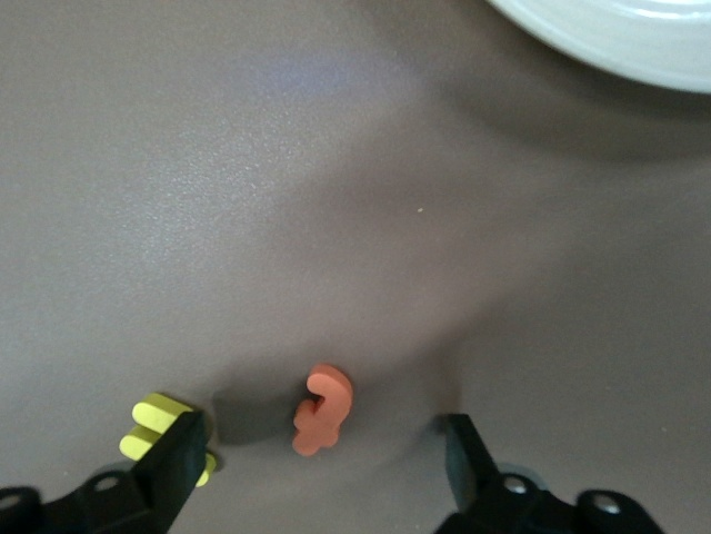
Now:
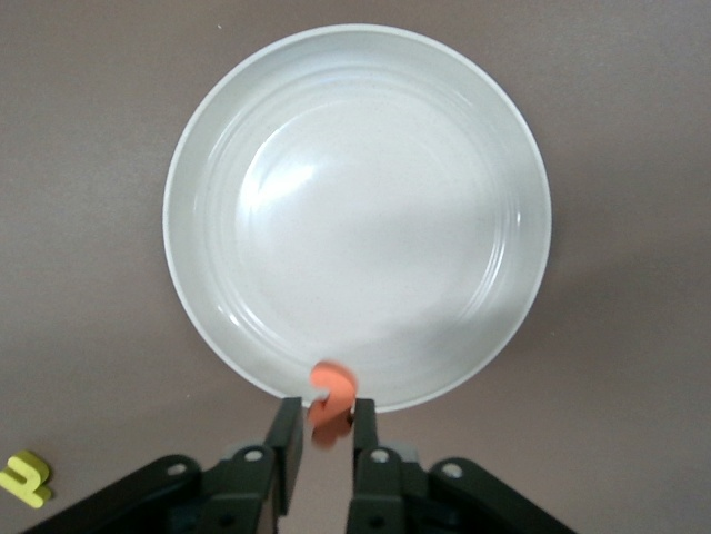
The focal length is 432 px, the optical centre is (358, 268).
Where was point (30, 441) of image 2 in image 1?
[159, 374]
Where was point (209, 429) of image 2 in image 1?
[472, 271]
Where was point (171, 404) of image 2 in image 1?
[391, 237]
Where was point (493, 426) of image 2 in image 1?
out of view
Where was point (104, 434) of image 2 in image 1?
[280, 331]
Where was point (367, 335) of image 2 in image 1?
out of view
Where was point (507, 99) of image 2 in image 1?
out of view
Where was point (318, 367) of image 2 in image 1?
moved
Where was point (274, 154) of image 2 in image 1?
out of view
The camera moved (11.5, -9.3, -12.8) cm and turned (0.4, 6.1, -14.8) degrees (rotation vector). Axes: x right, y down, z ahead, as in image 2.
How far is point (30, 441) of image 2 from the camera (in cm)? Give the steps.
Same point in image 1: (159, 374)
Lens distortion: small
With the camera's turn undone = (159, 374) rotated by (-0.4, -6.1, 14.8) degrees = (77, 320)
Parallax in y = 320 - 441 = -121 px
Pixels from centre = 320 - 268 = 52 px
Depth = (focal length * move down - pixels from centre * move ahead) / parallax = (432 * (-9.3) - 52 * (-12.8)) / (-121) = (-4017.6 - (-665.6)) / (-121) = -3352 / (-121) = 27.7 cm
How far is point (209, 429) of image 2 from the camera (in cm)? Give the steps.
Same point in image 1: (472, 271)
Lens distortion: small
With the camera's turn undone = (472, 271) rotated by (-0.4, -6.1, 14.8) degrees = (420, 296)
Parallax in x = 420 - 209 = 211 px
Pixels from centre = 420 - 358 = 62 px
Depth = (focal length * move right - pixels from centre * move ahead) / parallax = (432 * 11.5 - 62 * (-12.8)) / 211 = (4968 - (-793.6)) / 211 = 5761.6 / 211 = 27.3 cm
